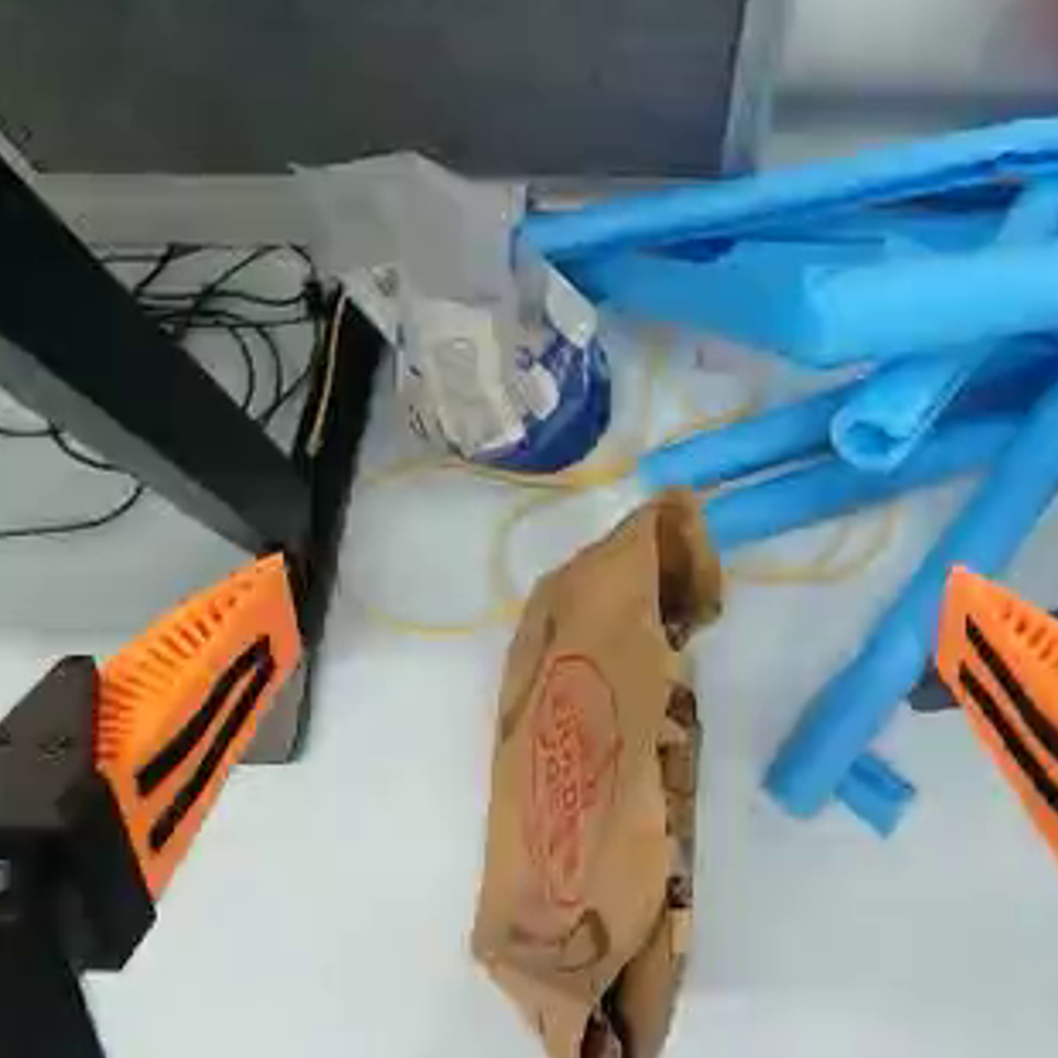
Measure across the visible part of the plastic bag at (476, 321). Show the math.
Physical span ~ 35.7 cm
Edges: (384, 159), (560, 467)
Span in pixels = sqrt((560 - 384)**2 + (467 - 159)**2) = 355 px
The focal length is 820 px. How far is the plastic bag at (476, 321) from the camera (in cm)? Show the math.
Depth = focal length * physical span / span in pixels = 820 * 35.7 / 355 = 82.5 cm
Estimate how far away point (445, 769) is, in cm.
81.1
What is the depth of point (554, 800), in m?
0.673
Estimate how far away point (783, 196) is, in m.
0.845
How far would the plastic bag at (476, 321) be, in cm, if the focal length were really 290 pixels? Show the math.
Depth = focal length * physical span / span in pixels = 290 * 35.7 / 355 = 29.2 cm
